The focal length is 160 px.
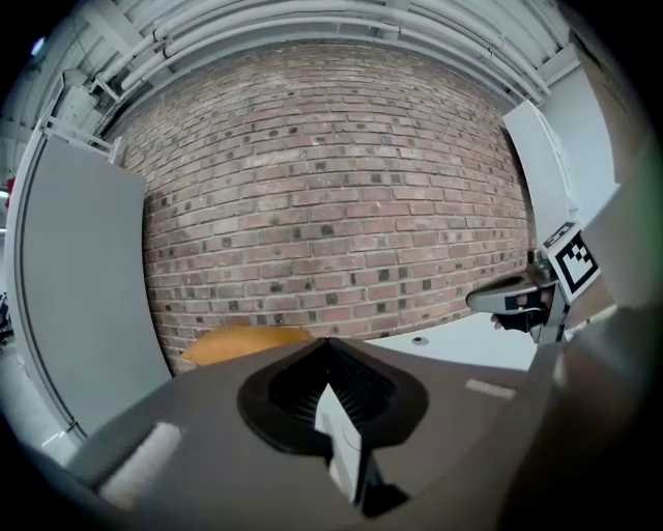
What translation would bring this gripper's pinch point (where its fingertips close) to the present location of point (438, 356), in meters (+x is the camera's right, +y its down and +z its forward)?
(0.319, 0.225, 0.260)

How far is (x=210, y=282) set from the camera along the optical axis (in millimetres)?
509

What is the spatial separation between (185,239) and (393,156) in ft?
2.917

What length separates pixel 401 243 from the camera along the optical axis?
0.538 meters

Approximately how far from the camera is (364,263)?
1.751 ft

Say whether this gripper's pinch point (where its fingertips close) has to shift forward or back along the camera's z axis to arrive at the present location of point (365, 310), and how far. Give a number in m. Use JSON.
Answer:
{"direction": "forward", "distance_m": 0.432}

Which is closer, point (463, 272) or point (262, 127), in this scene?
point (262, 127)

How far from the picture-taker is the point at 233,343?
370mm

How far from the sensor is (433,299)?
21.93 inches

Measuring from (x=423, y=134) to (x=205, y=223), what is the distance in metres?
0.995

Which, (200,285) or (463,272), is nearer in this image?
(200,285)

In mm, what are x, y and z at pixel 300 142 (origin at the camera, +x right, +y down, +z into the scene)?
(-106, -456, 503)

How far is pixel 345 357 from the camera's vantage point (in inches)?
3.26

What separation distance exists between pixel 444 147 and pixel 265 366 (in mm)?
945

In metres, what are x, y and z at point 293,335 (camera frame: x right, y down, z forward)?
(-0.107, 0.220, 0.443)

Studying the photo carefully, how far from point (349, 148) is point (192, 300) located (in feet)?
2.823

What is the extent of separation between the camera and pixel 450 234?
549 millimetres

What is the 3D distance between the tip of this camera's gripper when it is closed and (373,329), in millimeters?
504

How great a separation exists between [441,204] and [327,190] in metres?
0.469

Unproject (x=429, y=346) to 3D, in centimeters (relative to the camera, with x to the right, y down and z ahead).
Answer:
(32.8, 27.5, 42.5)

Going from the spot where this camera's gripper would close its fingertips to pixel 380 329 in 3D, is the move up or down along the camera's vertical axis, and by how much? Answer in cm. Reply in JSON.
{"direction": "down", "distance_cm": 19.7}

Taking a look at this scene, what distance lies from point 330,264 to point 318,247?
0.073 meters

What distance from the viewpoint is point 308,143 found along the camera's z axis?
50.4 cm

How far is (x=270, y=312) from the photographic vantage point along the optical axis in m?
0.525
